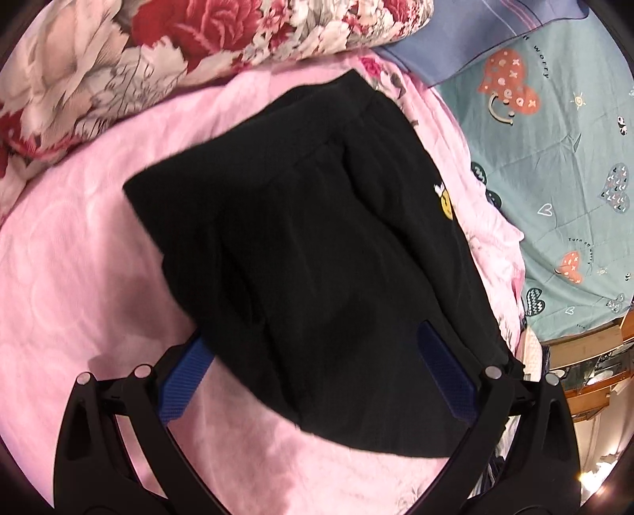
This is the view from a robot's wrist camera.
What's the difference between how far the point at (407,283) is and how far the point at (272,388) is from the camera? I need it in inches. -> About 3.0 inches
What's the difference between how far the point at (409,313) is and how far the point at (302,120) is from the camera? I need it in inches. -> About 1.3 inches
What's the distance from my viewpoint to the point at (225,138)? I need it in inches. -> About 4.6 inches
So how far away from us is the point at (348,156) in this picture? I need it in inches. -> About 6.8 inches
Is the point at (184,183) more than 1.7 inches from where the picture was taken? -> Yes
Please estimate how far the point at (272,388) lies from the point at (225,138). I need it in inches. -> About 5.3 inches
